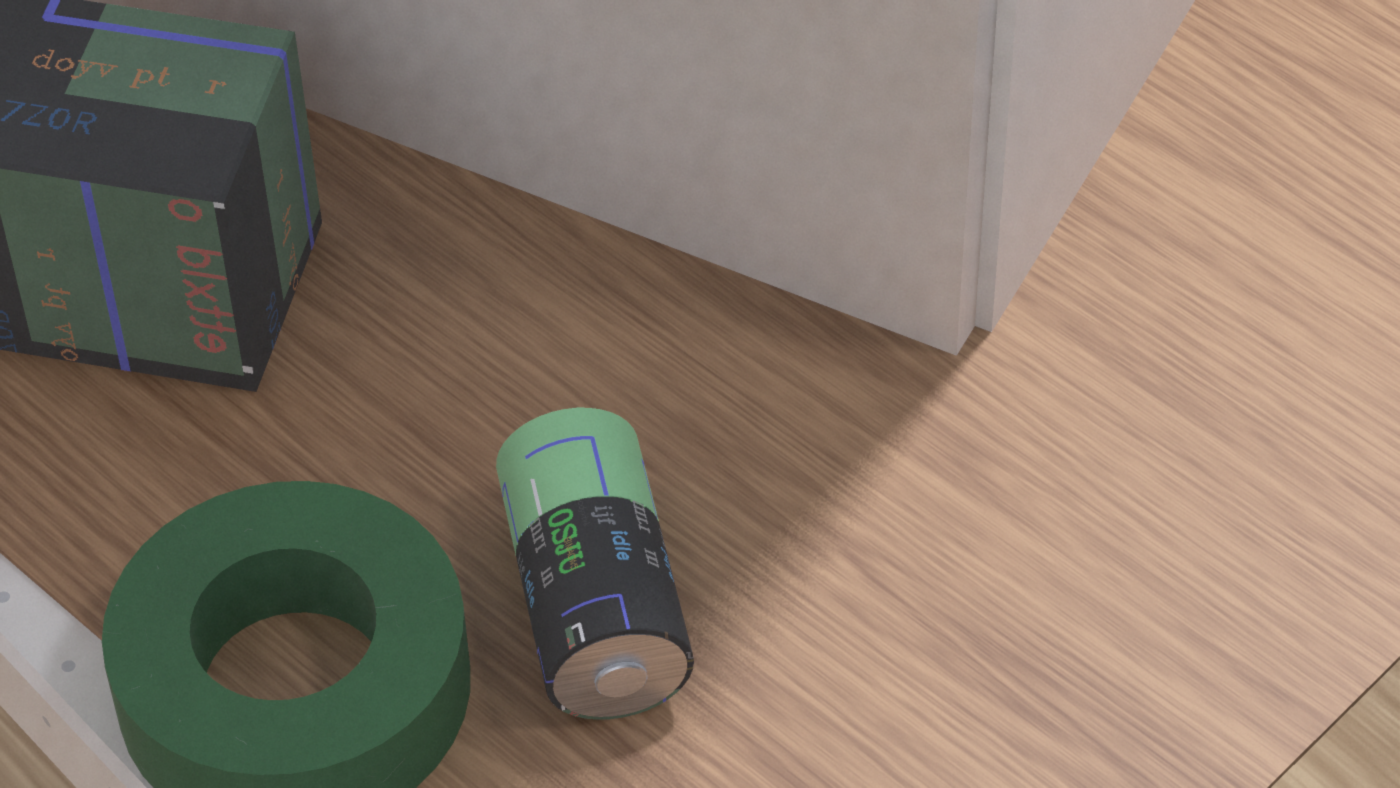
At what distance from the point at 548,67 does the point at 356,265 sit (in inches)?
2.21

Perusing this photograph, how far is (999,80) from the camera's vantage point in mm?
622

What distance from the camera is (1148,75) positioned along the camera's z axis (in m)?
0.715

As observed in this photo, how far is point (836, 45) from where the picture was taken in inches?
24.52

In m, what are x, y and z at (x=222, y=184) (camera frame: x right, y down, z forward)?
(-0.084, -0.037, 0.626)

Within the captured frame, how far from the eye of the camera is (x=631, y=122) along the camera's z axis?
66.6 centimetres

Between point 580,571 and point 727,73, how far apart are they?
99mm

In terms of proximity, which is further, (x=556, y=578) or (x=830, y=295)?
(x=830, y=295)

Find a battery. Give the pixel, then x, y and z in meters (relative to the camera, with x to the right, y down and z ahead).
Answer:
(593, 564), at (-0.018, 0.029, 0.607)

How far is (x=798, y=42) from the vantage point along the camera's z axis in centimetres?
62.7

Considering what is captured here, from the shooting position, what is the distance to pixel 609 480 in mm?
619

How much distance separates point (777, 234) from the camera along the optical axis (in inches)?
26.33

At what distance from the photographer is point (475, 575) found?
25.11 inches

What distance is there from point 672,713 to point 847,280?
0.098 m

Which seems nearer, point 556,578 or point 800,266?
point 556,578

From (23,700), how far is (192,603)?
0.048m

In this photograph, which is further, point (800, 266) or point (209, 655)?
point (800, 266)

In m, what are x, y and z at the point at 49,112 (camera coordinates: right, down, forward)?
(-0.117, -0.051, 0.638)
